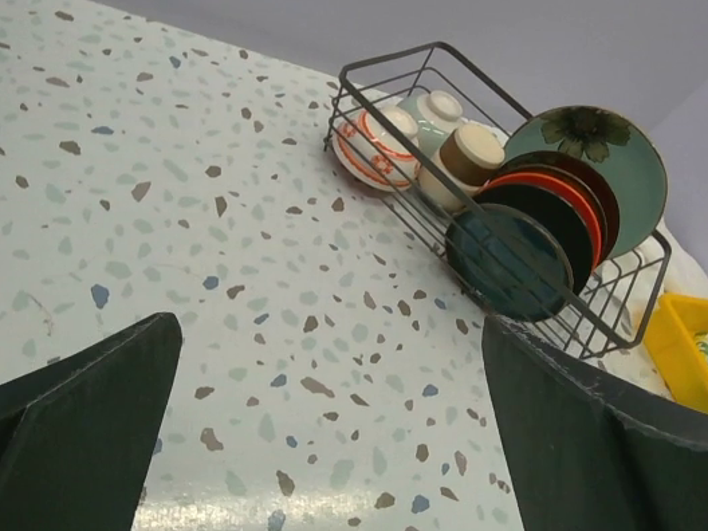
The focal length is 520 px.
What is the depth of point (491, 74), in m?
0.827
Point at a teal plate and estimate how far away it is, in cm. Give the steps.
Location: (596, 136)
Edge pixels: (541, 114), (656, 223)
Apparent size = sqrt((656 - 541)^2 + (223 - 114)^2) = 158 px
True size: about 18.3 cm
Distance from the camera = focal length * true size / apparent size = 520 * 18.3 / 158 = 60.2 cm
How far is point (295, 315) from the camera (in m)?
0.472
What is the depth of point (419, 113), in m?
0.664
